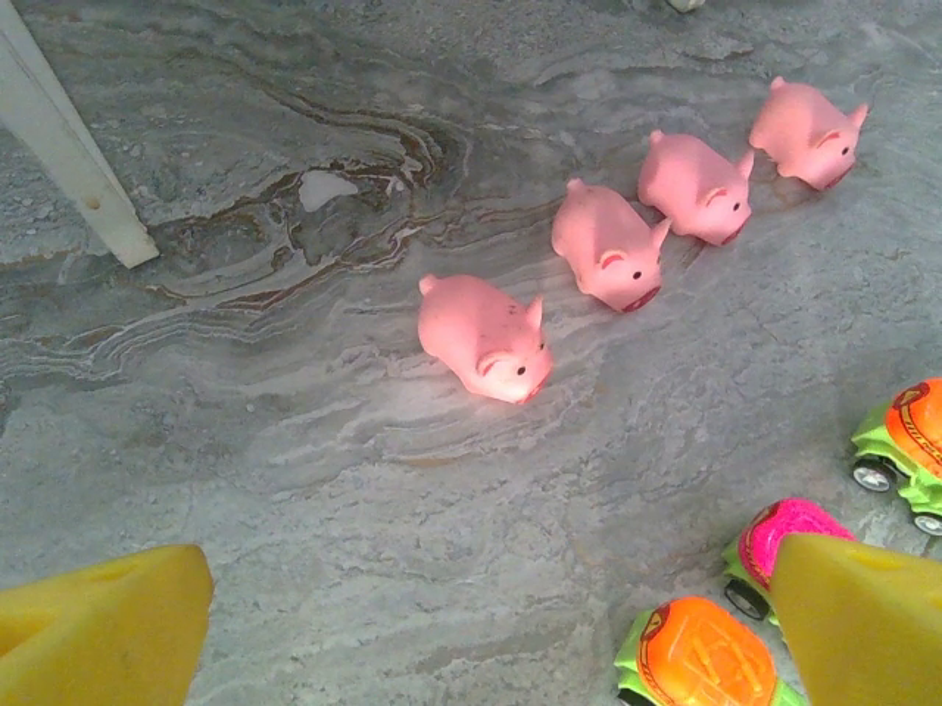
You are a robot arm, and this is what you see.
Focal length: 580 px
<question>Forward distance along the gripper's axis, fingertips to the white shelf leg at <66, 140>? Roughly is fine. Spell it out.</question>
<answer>ninety millimetres</answer>
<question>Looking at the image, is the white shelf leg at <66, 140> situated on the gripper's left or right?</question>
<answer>left</answer>
